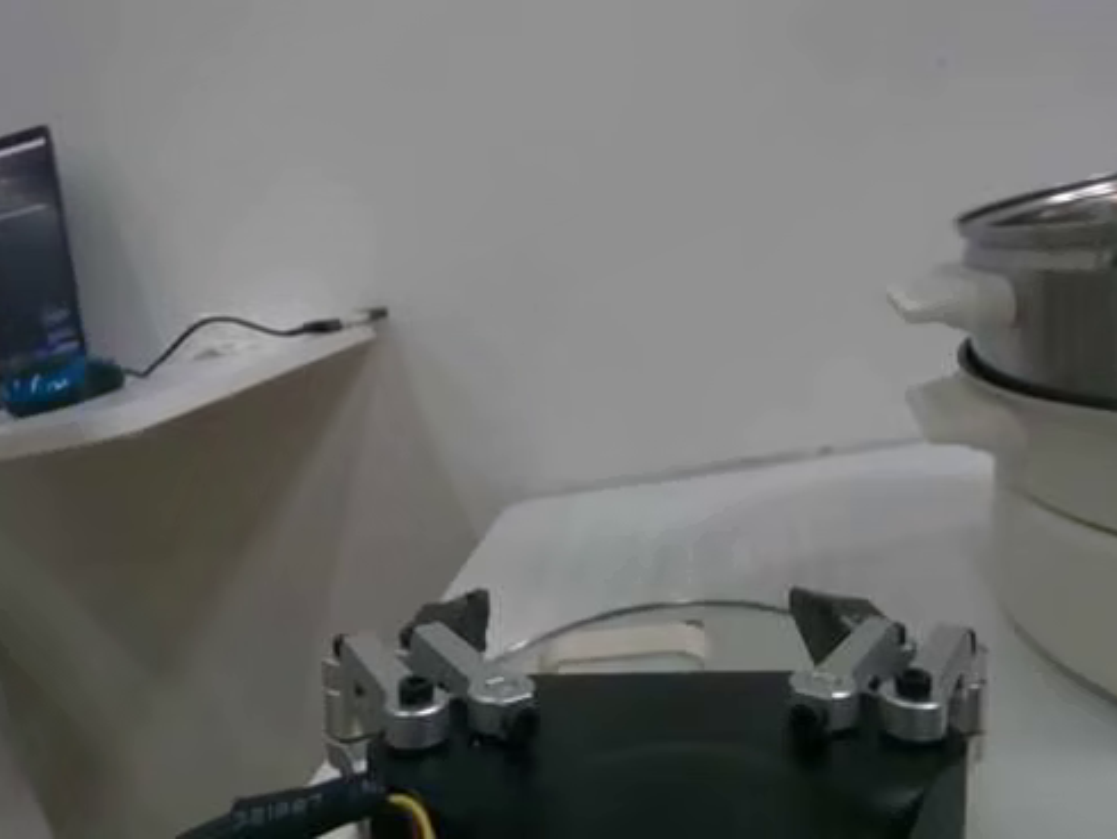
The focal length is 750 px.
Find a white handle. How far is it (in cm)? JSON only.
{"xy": [963, 297], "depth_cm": 33.5}
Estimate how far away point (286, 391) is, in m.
0.792
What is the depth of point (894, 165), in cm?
63.8
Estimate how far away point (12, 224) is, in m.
0.767
